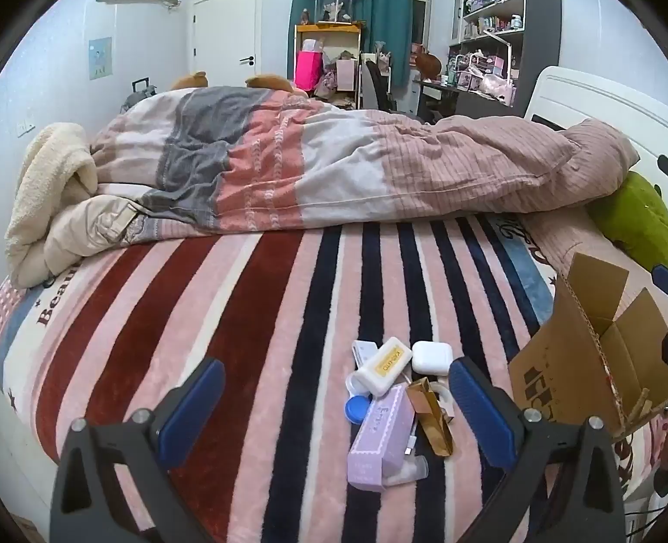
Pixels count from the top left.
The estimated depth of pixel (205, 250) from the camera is 41.8 cm.
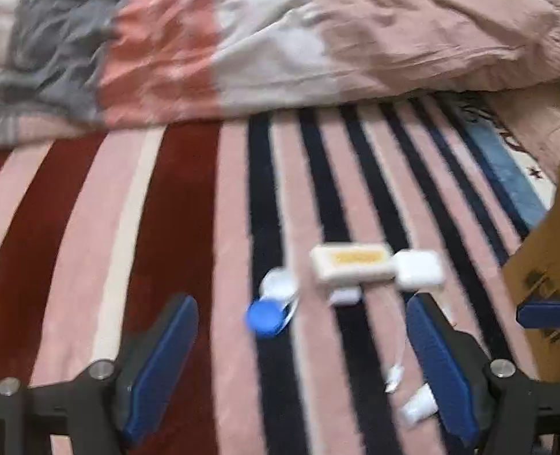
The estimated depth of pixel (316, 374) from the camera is 25.5 cm.
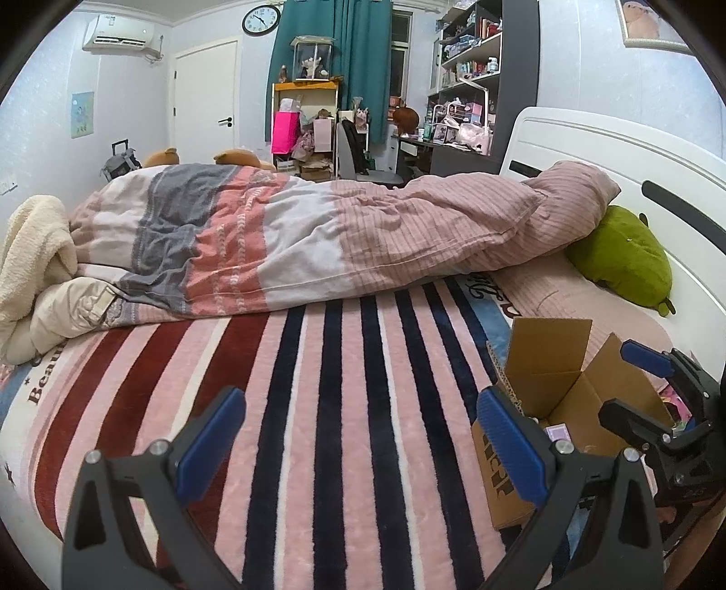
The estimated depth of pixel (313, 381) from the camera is 38.2 cm.
